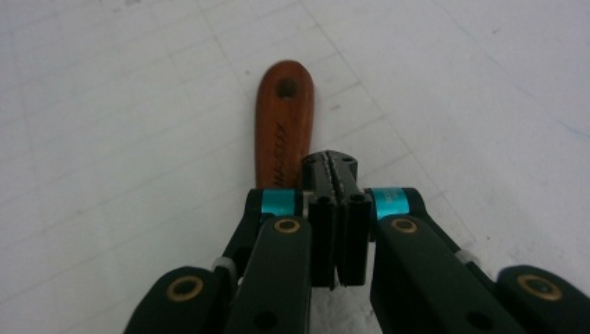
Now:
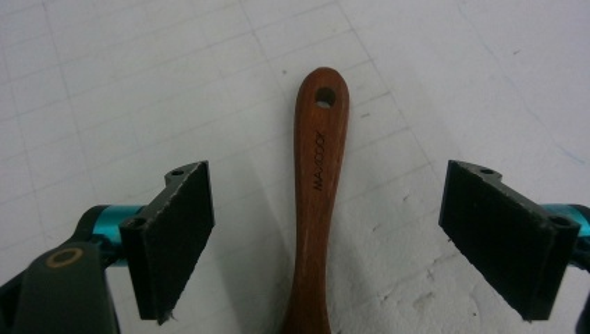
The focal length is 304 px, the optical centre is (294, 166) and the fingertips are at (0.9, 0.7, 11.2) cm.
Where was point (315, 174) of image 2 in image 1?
[275, 169]
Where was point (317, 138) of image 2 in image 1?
[278, 130]
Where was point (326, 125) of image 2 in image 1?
[287, 116]
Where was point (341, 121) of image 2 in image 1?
[304, 111]
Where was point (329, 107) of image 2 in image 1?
[290, 98]
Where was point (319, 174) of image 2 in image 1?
[280, 168]
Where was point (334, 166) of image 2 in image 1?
[298, 158]
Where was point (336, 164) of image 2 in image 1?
[299, 157]
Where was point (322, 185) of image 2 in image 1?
[283, 180]
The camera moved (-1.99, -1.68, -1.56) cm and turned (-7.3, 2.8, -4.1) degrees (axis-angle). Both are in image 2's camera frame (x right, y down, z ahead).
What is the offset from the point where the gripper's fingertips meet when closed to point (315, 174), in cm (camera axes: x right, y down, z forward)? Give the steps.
Same point in image 1: (275, 169)
Lens distortion: small
Without the rotation = (275, 169) rotated by (7.3, -2.8, 4.1) degrees = (261, 128)
Shift in x = 261 - 315 = -54 px
Pixels from centre = 261 - 294 = -33 px
Depth = (focal length · move right - pixels from centre · move ahead) / shift = (304 · (-1.99) - (-33) · (-1.56)) / (-54) = (-604.96 - 51.48) / (-54) = -656.44 / (-54) = 12.2 cm
Right of the camera = (x - centre x) · depth / focal length = (315 - 294) · 12.2 / 304 = 0.8 cm
Down from the camera = (y - centre y) · depth / focal length = (174 - 166) · 12.2 / 304 = 0.3 cm
From the fingertips = (right, down, depth) - fingertips = (0.8, 0.3, 12.2) - (0.9, 0.7, 11.2) = (-0.1, -0.4, 1.0) cm
Would closing now pinch that exact spot? maybe
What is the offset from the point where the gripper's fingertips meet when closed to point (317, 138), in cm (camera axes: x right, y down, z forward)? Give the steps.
Same point in image 1: (278, 130)
Lens distortion: small
Without the rotation = (278, 130) rotated by (7.3, -2.8, 4.1) degrees = (267, 88)
Shift in x = 267 - 317 = -50 px
Pixels from centre = 267 - 294 = -27 px
Depth = (focal length · move right - pixels from centre · move ahead) / shift = (304 · (-1.99) - (-27) · (-1.56)) / (-50) = (-604.96 - 42.12) / (-50) = -647.08 / (-50) = 12.9 cm
Right of the camera = (x - centre x) · depth / focal length = (317 - 294) · 12.9 / 304 = 1.0 cm
Down from the camera = (y - centre y) · depth / focal length = (138 - 166) · 12.9 / 304 = -1.2 cm
From the fingertips = (right, down, depth) - fingertips = (1.0, -1.2, 12.9) - (0.9, 0.7, 11.2) = (0.1, -1.9, 1.7) cm
Would closing now pinch that exact spot? no
